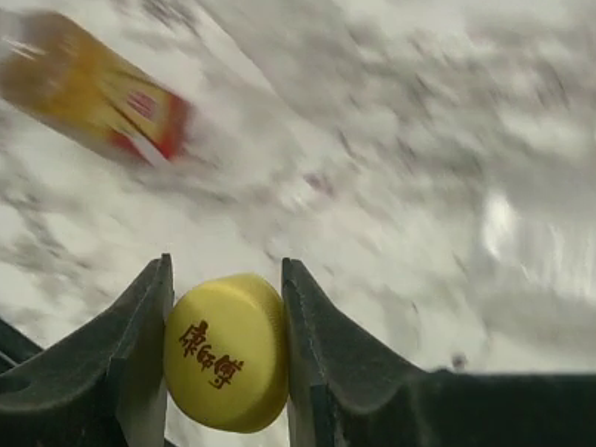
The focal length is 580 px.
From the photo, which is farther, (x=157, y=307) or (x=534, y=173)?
(x=534, y=173)

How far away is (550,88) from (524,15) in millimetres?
55

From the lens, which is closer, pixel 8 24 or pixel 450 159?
pixel 8 24

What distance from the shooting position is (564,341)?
0.34 meters

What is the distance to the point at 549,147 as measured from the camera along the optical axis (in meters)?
0.37

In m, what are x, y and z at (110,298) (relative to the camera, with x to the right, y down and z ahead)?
(-0.147, 0.058, 0.447)

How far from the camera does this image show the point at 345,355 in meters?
0.09

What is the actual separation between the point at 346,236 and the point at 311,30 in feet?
0.45

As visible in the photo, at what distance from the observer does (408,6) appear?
0.42 m

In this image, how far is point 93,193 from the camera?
1.550ft

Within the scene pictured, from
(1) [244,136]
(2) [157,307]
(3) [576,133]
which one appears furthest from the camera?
(1) [244,136]

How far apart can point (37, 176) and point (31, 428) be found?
1.634 ft

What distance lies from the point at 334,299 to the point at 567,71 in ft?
0.68

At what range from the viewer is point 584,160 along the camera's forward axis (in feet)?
1.17

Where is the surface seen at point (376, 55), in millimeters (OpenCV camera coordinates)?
(56, -121, 416)

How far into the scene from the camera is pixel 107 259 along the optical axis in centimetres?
45.5

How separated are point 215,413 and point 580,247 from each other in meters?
0.22

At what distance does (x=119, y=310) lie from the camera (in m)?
0.11

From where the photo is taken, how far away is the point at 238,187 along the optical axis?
430mm

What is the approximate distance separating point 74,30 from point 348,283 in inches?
9.16

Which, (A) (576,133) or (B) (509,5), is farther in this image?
(B) (509,5)

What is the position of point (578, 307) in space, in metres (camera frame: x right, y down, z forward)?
(0.128, 0.038, 0.276)

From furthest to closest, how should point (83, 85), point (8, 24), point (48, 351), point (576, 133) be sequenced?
1. point (576, 133)
2. point (83, 85)
3. point (8, 24)
4. point (48, 351)
